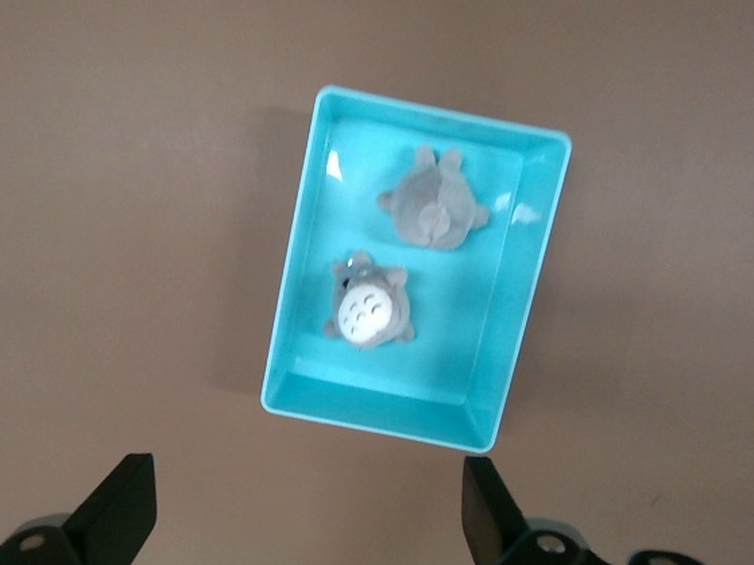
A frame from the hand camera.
(1) Euclidean distance, fingertips → the grey plush toy @ (435, 209)?
Options: 8.5in | 14.8in
Solution: 14.8in
